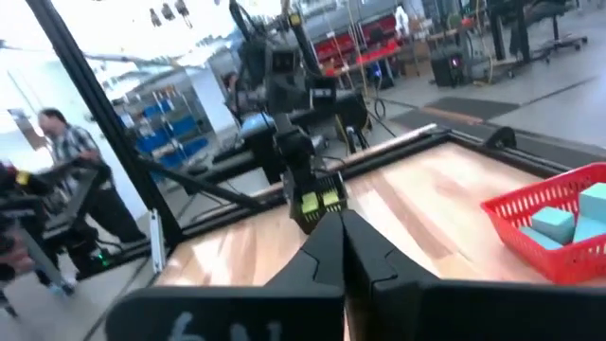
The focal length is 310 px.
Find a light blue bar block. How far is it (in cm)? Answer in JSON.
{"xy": [552, 219], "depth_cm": 34.3}
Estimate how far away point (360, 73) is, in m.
4.691
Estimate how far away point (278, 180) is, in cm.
114.4
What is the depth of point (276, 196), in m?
0.779
